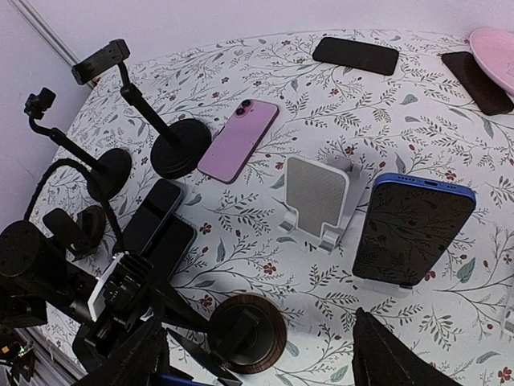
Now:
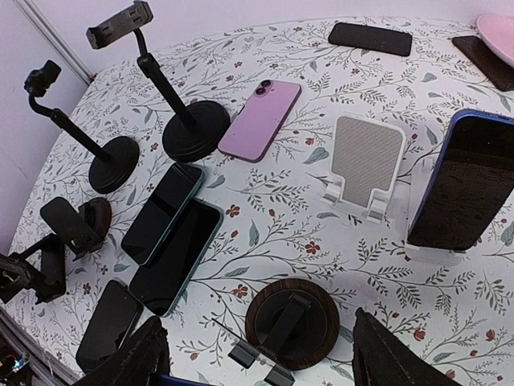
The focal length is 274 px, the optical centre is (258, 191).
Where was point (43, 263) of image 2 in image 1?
[48, 261]
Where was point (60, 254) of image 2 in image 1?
[62, 254]
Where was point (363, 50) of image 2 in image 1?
[346, 68]
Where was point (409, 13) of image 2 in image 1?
[401, 25]
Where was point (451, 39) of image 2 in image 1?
[441, 56]
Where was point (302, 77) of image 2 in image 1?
[282, 97]
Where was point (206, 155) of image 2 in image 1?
[187, 173]
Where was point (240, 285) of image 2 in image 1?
[206, 296]
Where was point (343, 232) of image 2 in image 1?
[298, 257]
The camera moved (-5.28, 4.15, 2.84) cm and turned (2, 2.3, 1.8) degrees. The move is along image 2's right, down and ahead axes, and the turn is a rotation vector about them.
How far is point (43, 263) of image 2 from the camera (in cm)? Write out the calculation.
In image 1: (48, 261)
Lens distortion: too large to triangulate
Depth ≈ 37.7 cm
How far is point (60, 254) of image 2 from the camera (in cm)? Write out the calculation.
In image 1: (62, 254)
Lens distortion: too large to triangulate
Depth ≈ 37.5 cm
